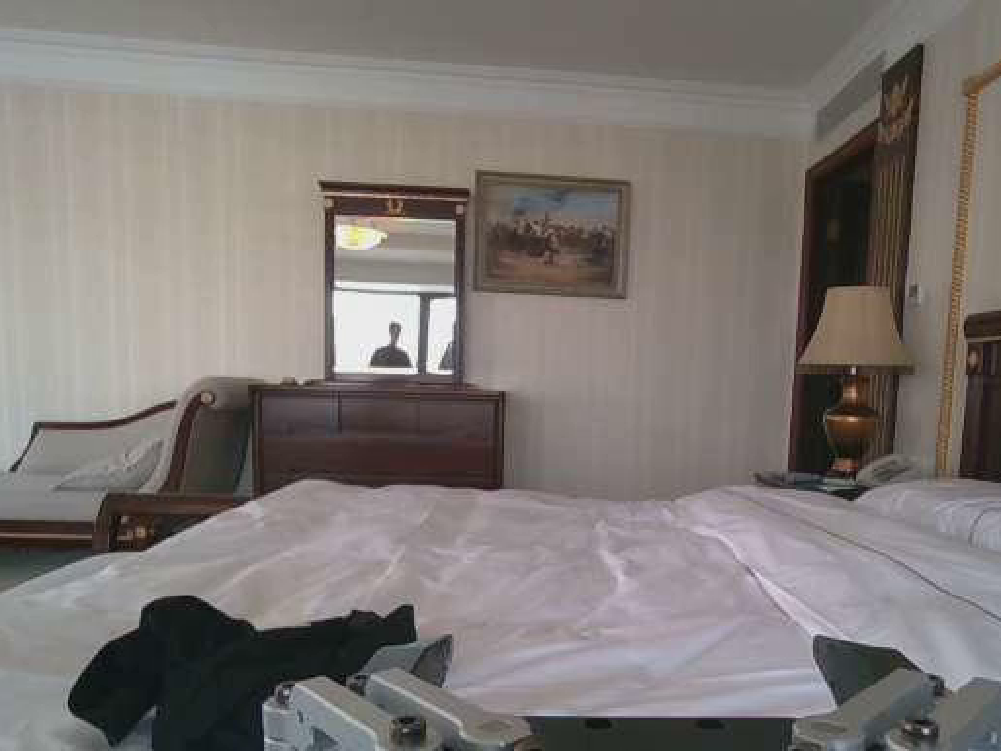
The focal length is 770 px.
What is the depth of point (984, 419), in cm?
225.0
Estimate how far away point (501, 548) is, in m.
1.341
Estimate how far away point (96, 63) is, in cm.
341.4
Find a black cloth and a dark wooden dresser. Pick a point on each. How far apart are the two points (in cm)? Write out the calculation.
Black cloth: pixel (192, 663), depth: about 63.8 cm
Dark wooden dresser: pixel (362, 435), depth: about 332.4 cm
Offset across the image: about 76.4 cm
Depth offset = 332.4 - 63.8 = 268.6 cm
Total distance = sqrt(offset across the image^2 + depth offset^2) = sqrt(76.4^2 + 268.6^2) = 279.3 cm
